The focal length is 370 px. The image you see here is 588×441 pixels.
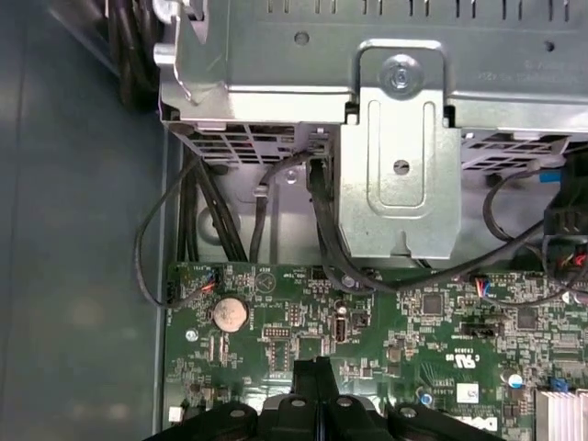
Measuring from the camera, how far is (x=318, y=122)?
0.15 metres

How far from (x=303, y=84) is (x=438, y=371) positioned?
18.4 cm

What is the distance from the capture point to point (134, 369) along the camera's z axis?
0.605ft

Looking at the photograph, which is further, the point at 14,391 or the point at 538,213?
the point at 538,213

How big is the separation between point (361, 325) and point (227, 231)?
0.335 ft

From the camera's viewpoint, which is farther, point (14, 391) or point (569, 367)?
point (569, 367)

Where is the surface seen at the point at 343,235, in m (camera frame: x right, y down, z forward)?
(0.020, 0.004, 0.142)

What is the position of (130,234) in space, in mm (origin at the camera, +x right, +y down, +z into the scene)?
(-78, 5, 176)

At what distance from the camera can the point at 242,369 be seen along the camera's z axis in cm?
22.0

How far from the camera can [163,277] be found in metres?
0.22

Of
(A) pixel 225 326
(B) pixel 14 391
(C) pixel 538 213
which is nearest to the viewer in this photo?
(B) pixel 14 391

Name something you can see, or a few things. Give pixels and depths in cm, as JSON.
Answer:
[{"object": "metal drive cage", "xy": [400, 156], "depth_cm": 14.3}]

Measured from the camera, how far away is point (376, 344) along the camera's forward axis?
0.22 metres

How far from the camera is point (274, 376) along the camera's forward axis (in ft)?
0.72

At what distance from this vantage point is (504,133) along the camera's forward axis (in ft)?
0.51

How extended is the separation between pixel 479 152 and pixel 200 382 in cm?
20.4

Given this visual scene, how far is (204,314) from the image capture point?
222 millimetres

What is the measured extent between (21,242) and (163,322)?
5.26 inches
